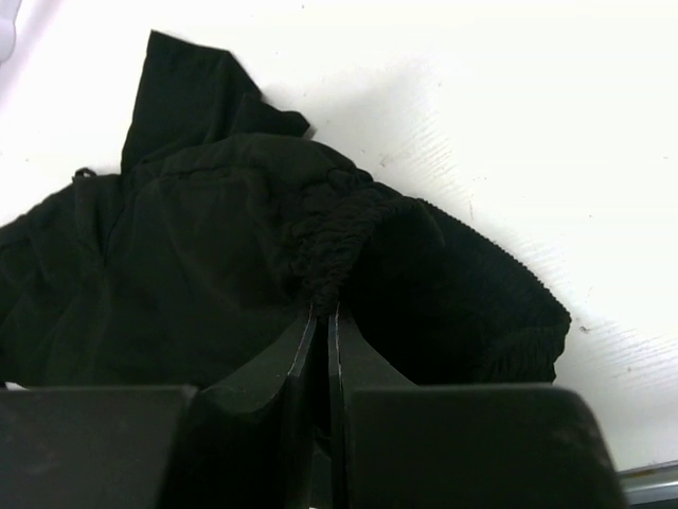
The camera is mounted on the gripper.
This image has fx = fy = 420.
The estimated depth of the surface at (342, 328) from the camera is 11.3cm.
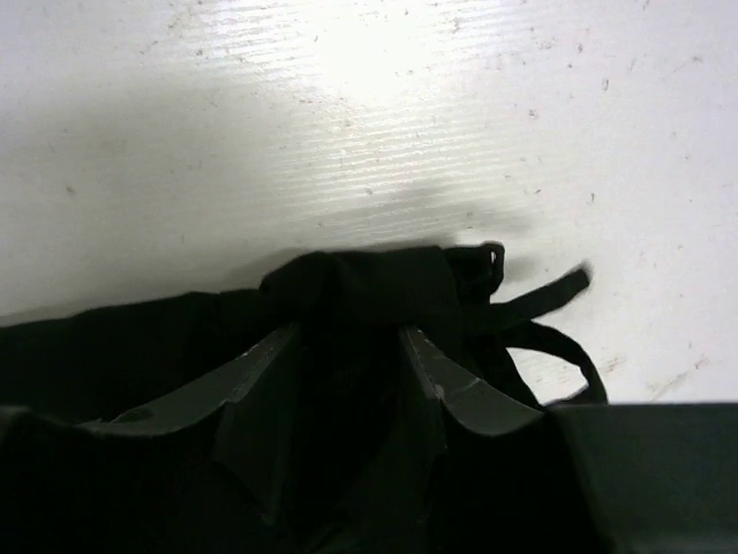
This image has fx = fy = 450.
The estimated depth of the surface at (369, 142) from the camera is 15.7cm.
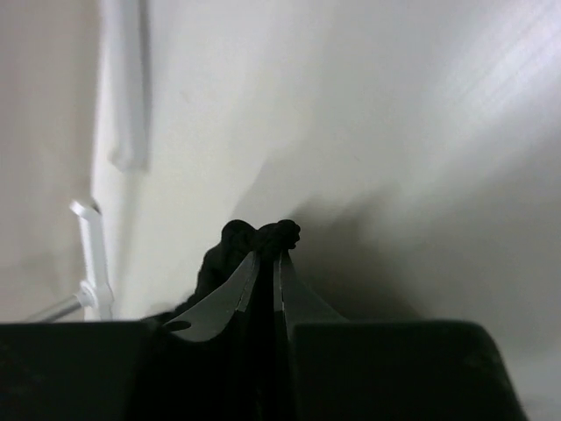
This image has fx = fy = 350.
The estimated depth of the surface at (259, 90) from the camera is 22.3cm.
